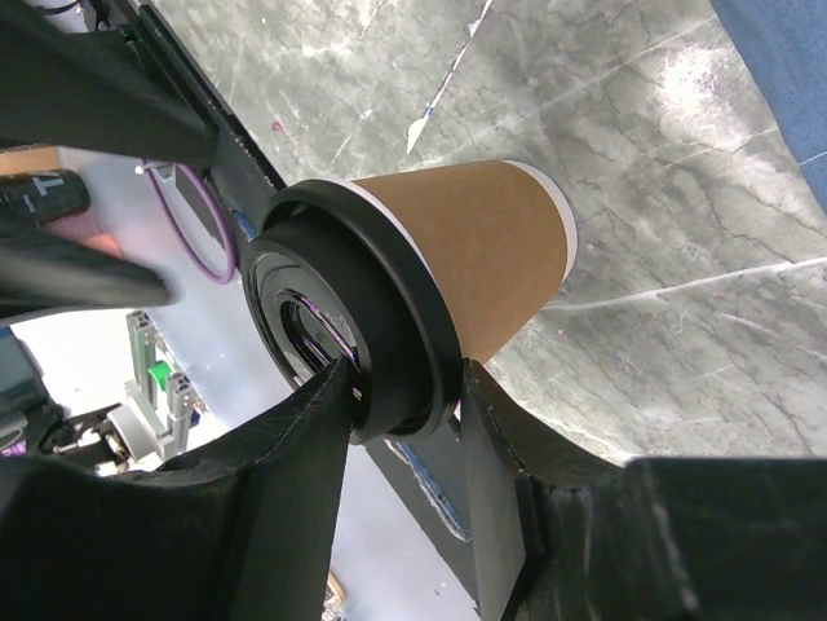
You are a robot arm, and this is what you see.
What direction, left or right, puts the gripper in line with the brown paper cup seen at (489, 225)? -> right
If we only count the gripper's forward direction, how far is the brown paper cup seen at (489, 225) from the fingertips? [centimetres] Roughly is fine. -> 4
